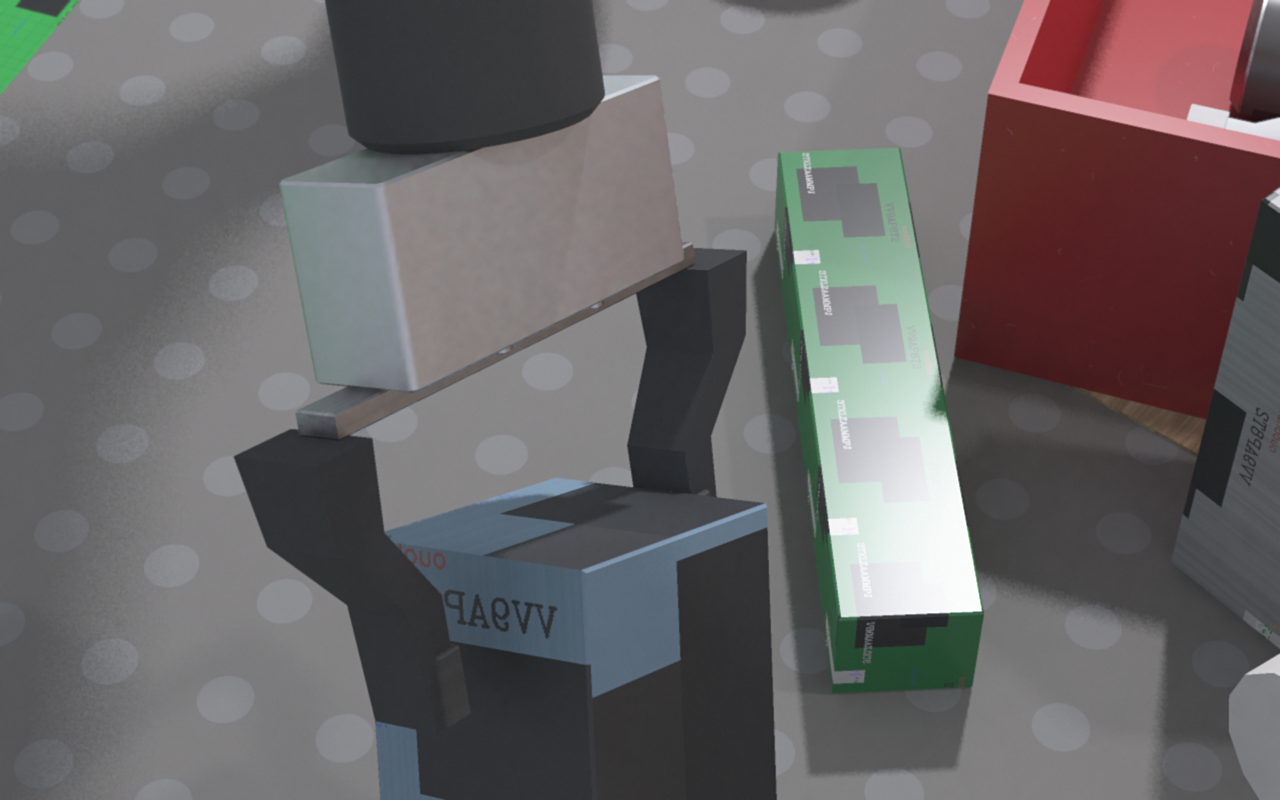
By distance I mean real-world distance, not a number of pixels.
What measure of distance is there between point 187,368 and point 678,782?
1.107 feet

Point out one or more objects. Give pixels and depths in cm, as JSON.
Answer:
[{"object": "box", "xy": [874, 427], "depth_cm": 78.0}]

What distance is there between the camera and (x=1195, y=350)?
0.810m

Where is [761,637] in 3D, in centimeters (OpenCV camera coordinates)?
(3.0, 5.8, 59.9)

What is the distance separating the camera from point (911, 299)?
2.683 feet

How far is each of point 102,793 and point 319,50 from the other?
13.56 inches

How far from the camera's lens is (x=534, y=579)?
55.0cm

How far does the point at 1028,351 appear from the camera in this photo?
0.836 metres

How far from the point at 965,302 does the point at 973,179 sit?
0.320 ft

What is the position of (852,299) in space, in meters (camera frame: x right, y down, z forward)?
(0.071, -0.033, 0.818)

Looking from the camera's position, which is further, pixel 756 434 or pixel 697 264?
pixel 756 434

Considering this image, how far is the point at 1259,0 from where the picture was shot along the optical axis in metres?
0.895

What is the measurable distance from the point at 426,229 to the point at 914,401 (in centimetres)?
30.2

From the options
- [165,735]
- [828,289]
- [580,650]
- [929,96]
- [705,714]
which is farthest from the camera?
[929,96]

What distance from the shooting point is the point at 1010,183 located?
2.575 feet

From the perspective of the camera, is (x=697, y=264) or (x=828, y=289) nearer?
(x=697, y=264)

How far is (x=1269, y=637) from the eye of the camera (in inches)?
30.21

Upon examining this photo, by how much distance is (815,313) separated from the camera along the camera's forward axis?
2.669ft
